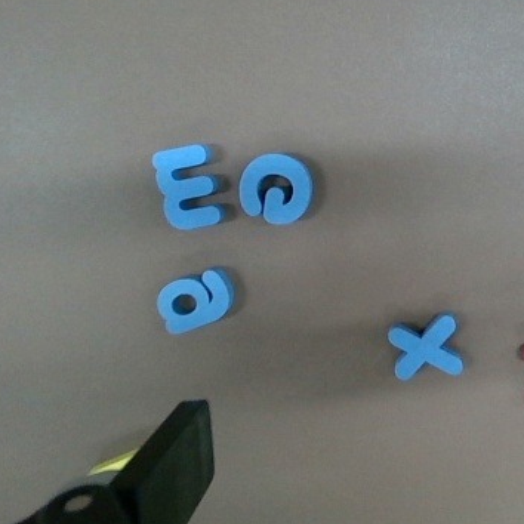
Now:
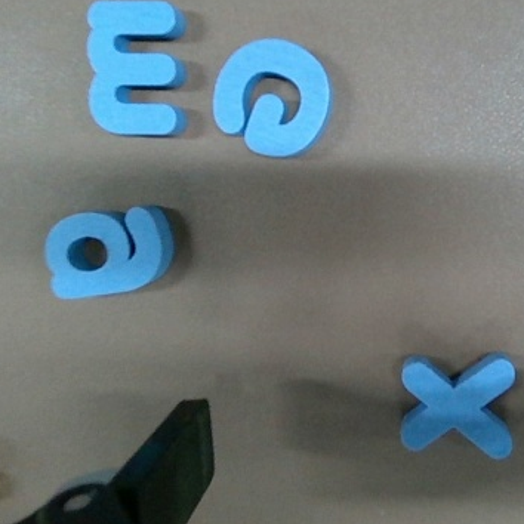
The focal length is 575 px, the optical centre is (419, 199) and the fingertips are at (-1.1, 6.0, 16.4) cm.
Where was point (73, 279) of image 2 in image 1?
[178, 321]
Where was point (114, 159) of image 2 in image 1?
[186, 244]
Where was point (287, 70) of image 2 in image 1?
[281, 171]
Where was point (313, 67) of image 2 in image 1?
[296, 166]
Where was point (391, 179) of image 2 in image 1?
[359, 222]
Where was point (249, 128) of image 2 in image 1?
[265, 210]
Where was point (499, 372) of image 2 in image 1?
[446, 323]
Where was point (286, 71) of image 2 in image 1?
[280, 172]
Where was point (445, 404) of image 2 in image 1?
[418, 349]
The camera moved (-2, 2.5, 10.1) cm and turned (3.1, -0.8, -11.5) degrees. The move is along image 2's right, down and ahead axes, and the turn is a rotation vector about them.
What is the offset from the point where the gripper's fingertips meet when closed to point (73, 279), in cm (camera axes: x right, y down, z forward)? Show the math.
In image 1: (178, 321)
Lens distortion: small
Corrected for the turn = (178, 321) rotated by (-3.1, 0.8, 11.5) degrees = (162, 303)
Disparity in x = 162 - 73 = 89 px
Pixels from centre = 162 - 419 = -257 px
Depth = (focal length * move right - pixels from centre * move ahead) / disparity = (575 * (-2) - (-257) * 10.1) / 89 = (-1150 - (-2595.7)) / 89 = 1445.7 / 89 = 16.2 cm
Right of the camera = (x - centre x) * depth / focal length = (73 - 419) * 16.2 / 575 = -9.7 cm
Down from the camera = (y - centre y) * depth / focal length = (279 - 199) * 16.2 / 575 = 2.3 cm
From the fingertips = (right, down, depth) - fingertips = (-9.7, 2.3, 16.2) - (-1.1, 6.0, 16.4) = (-8.6, -3.7, -0.2) cm
Would the fingertips close on that exact spot? no
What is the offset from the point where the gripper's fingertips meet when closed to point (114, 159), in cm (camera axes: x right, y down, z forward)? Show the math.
In image 1: (186, 244)
Lens distortion: small
Corrected for the turn = (186, 244) rotated by (-3.1, 0.8, 11.5) degrees = (187, 228)
Disparity in x = 187 - 114 = 73 px
Pixels from centre = 187 - 419 = -232 px
Depth = (focal length * move right - pixels from centre * move ahead) / disparity = (575 * (-2) - (-232) * 10.1) / 73 = (-1150 - (-2343.2)) / 73 = 1193.2 / 73 = 16.3 cm
Right of the camera = (x - centre x) * depth / focal length = (114 - 419) * 16.3 / 575 = -8.6 cm
Down from the camera = (y - centre y) * depth / focal length = (159 - 199) * 16.3 / 575 = -1.1 cm
From the fingertips = (right, down, depth) - fingertips = (-8.6, -1.1, 16.3) - (-1.1, 6.0, 16.4) = (-7.5, -7.1, -0.1) cm
Would the fingertips close on that exact spot? no
